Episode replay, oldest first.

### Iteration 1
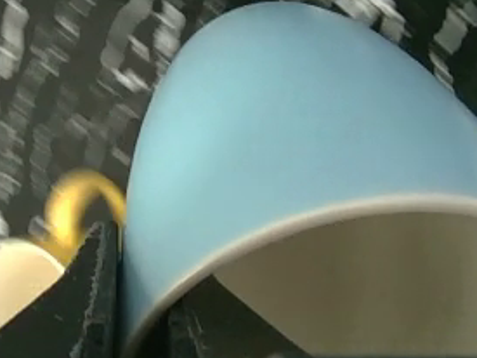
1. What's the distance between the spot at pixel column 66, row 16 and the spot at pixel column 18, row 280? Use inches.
Around 7.5 inches, point to point.
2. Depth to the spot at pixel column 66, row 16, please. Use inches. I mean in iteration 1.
It's roughly 17.2 inches from the lens.

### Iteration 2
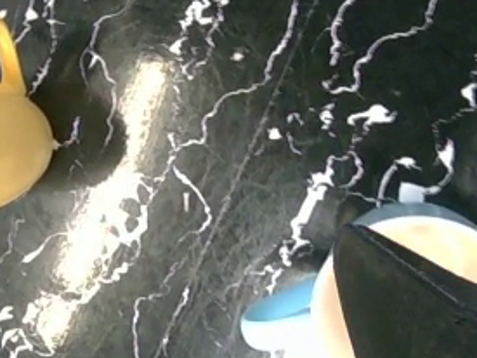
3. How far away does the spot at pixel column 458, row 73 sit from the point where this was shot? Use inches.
Looks like 14.5 inches.
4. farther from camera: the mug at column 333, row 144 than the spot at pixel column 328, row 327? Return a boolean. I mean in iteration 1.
false
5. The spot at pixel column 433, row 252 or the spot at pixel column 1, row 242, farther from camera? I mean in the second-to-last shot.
The more distant is the spot at pixel column 1, row 242.
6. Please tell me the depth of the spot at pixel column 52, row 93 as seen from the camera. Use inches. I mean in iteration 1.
Depth: 17.5 inches.
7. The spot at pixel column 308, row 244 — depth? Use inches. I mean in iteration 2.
I'd say 15.4 inches.
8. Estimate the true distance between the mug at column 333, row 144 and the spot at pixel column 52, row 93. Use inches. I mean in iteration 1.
About 14.7 inches.
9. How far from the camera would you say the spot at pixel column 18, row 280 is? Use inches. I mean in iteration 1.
It's about 13.1 inches away.
